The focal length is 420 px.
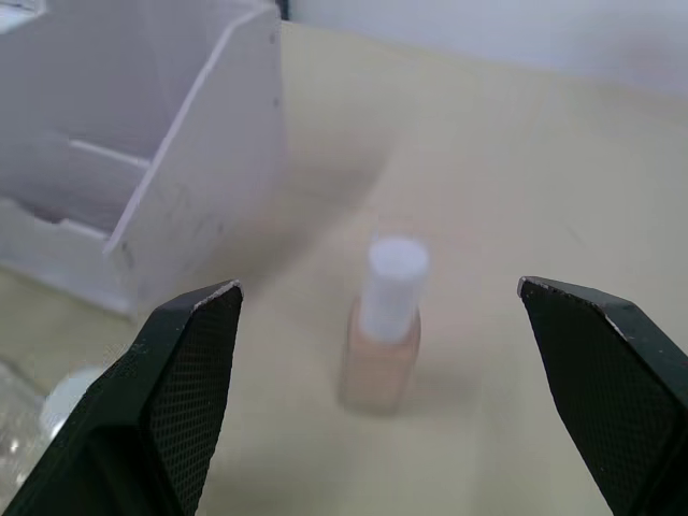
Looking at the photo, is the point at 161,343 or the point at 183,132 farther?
the point at 183,132

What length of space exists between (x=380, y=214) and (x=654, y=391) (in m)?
0.295

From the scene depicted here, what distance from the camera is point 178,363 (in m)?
0.065

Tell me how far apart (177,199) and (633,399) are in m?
0.236

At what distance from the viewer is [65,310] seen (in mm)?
265

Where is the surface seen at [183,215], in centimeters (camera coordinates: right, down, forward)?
(-10.0, -2.3, 25.5)

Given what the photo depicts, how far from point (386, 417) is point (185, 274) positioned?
157 millimetres

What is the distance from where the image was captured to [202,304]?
77 millimetres

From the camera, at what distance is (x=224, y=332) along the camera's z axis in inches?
3.49

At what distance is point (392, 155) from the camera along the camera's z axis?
41.0 cm

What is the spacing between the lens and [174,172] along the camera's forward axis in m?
0.234

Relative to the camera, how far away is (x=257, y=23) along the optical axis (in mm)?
259

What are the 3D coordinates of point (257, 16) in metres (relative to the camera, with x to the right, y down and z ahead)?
(-0.055, -0.146, 0.257)

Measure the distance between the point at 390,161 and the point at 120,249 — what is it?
0.259 meters

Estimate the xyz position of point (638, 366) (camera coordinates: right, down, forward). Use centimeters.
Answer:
(4.4, 1.7, 6.3)

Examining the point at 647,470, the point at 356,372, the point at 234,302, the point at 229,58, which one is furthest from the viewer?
the point at 229,58

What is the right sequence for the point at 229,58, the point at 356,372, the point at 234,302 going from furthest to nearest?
the point at 229,58
the point at 356,372
the point at 234,302

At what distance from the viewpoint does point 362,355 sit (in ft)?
0.621

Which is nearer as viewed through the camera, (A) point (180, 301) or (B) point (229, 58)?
(A) point (180, 301)

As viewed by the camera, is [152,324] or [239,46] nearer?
[152,324]

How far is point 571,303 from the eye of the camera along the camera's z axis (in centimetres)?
8.1

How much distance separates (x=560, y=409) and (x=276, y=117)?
296 millimetres

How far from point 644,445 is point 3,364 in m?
0.300
